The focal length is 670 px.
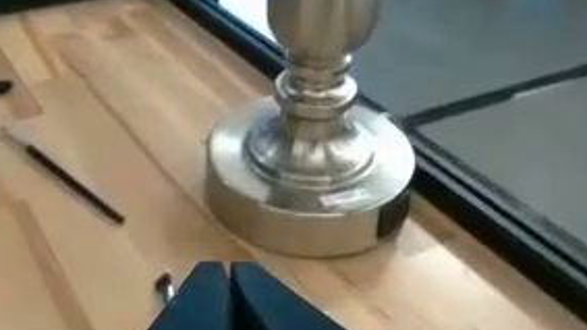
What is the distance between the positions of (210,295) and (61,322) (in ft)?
0.89

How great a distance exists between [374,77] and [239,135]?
2.03 meters

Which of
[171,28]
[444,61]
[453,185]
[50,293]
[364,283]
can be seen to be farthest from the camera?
[444,61]

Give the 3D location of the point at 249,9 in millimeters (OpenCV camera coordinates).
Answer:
(-179, -608, 2671)

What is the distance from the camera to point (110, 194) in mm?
421

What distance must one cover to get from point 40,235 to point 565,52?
2.60m

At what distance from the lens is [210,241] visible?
395 millimetres

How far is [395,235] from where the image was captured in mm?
418

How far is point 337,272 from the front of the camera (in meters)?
0.39

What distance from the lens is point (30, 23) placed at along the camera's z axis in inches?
24.30

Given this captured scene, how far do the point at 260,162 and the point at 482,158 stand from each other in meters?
1.73

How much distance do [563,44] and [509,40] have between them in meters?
0.19

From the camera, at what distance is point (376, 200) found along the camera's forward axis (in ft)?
1.28

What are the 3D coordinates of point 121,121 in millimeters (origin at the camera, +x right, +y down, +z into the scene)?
(-129, -33, 493)

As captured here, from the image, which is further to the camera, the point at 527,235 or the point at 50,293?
the point at 527,235

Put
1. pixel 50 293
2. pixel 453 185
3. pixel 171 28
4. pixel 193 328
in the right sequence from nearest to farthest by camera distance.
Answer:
pixel 193 328 < pixel 50 293 < pixel 453 185 < pixel 171 28

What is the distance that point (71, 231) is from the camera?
1.271 feet

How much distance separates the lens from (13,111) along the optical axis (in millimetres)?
489

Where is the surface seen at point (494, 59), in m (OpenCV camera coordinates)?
(0.706, -0.379, 2.598)

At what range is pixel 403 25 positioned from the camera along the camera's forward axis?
2799 millimetres

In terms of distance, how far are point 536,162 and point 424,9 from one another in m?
1.11

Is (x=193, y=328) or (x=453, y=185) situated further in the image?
(x=453, y=185)
